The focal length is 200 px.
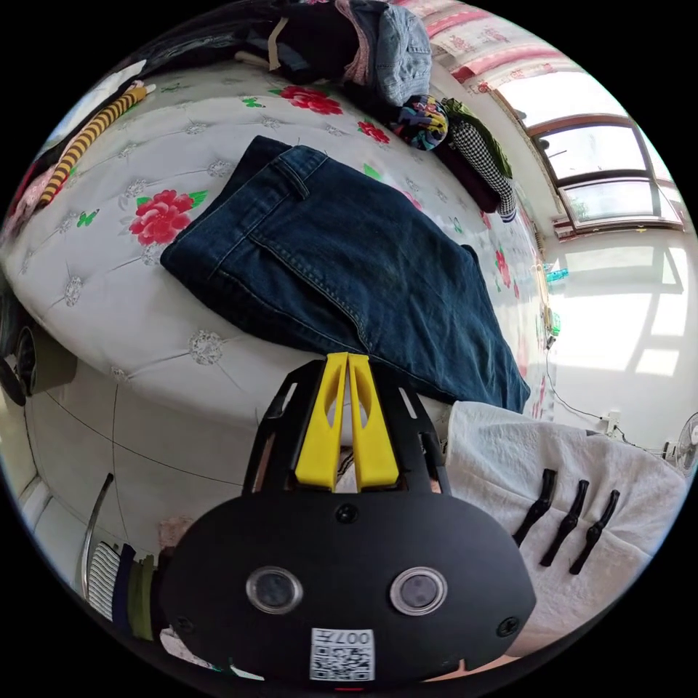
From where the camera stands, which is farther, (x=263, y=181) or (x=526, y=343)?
(x=526, y=343)

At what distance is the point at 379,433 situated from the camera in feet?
0.247

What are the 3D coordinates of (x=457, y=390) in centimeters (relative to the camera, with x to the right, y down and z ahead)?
(17.2, 5.6, 30.1)

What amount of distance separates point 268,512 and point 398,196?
31.9 centimetres

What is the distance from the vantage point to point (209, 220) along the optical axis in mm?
137

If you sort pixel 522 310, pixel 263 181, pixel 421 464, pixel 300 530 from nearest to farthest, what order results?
pixel 300 530 → pixel 421 464 → pixel 263 181 → pixel 522 310

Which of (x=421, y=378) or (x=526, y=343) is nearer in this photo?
(x=421, y=378)

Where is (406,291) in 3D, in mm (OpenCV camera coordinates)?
(70, -80, 245)

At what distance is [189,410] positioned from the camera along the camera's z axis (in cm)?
15.1

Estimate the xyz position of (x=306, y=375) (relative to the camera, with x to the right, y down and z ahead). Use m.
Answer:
(-0.022, 0.010, 0.102)

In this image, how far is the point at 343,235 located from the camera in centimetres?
19.8

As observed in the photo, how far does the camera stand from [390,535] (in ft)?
0.133

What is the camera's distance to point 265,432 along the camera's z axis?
0.073 metres

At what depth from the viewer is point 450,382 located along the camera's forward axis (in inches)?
11.61

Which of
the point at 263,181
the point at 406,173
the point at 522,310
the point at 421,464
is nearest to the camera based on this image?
the point at 421,464

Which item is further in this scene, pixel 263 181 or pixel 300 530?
pixel 263 181

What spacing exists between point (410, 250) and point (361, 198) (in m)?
0.092

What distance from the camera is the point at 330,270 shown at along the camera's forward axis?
189 mm

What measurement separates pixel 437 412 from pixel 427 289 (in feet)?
0.610

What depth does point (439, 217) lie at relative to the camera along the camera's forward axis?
34.4 centimetres

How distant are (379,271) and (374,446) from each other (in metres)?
0.198

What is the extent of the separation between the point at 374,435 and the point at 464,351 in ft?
1.023

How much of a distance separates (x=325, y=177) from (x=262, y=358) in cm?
20.5
